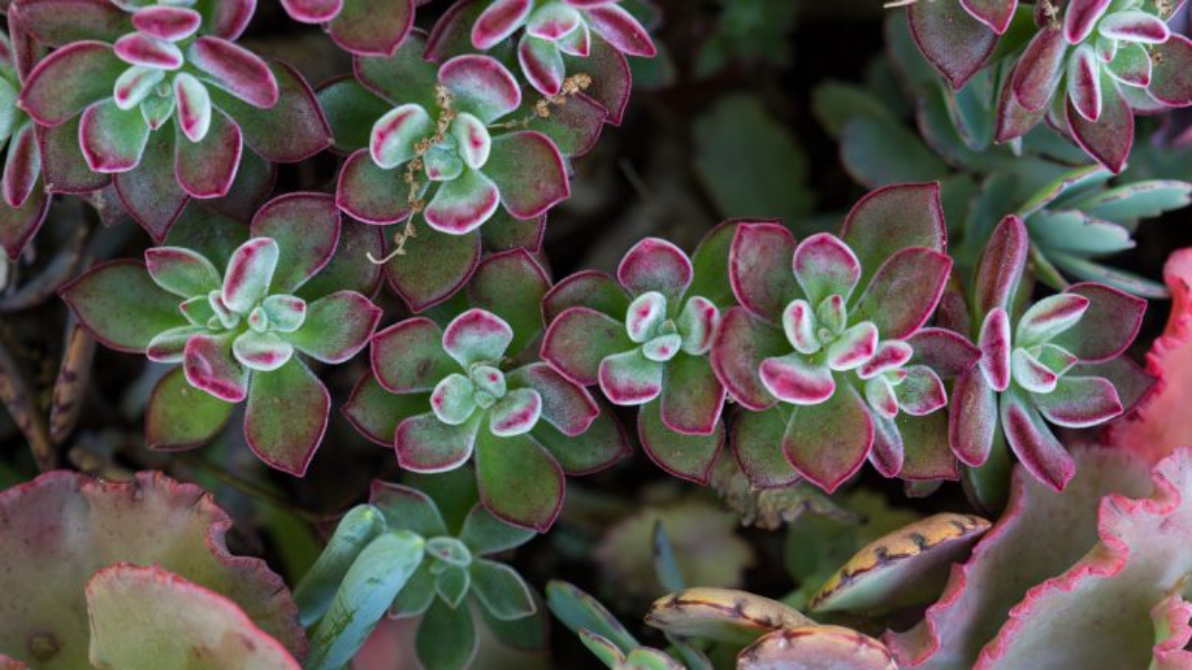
For a two-finger grasp, how wide is the sedum rosette located at (236,328)? No need to be exact.
Approx. 71 millimeters
Looking at the fleshy leaf located at (829,438), how wide is it? No need to be exact.
Approx. 21 millimeters
gripper aperture needed for the red-edged leaf located at (121,306)? No need to be exact.
Approx. 23 millimeters
Checking: how far is the fleshy leaf located at (829,438) from my camera right now? No need to be exact.
Approx. 487 millimeters
